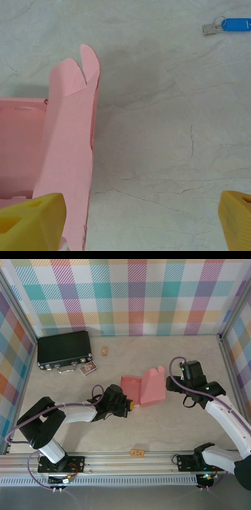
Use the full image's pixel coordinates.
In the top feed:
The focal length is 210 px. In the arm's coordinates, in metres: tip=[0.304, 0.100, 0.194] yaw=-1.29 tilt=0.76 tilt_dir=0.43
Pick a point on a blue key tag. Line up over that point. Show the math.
Blue key tag: at (235, 24)
Where the gripper would land: (160, 192)
Error right in the picture: about 0.121 m
Error up in the picture: about 0.237 m
Picture right, in the arm's axes = (cos(yaw), sin(yaw)) = (cos(-1.29), sin(-1.29)) = (0.277, -0.961)
Picture up, in the arm's axes = (-sin(yaw), cos(yaw)) = (0.961, 0.277)
Move = error right * picture right + error up * picture up = 0.121 * (0.277, -0.961) + 0.237 * (0.961, 0.277) = (0.261, -0.051) m
New position = tip + move = (0.304, 0.100) + (0.261, -0.051) = (0.565, 0.049) m
Length of the move = sqrt(0.261^2 + (-0.051)^2) = 0.266 m
Lined up before moving (within 0.02 m)? 0.266 >= 0.02, so no
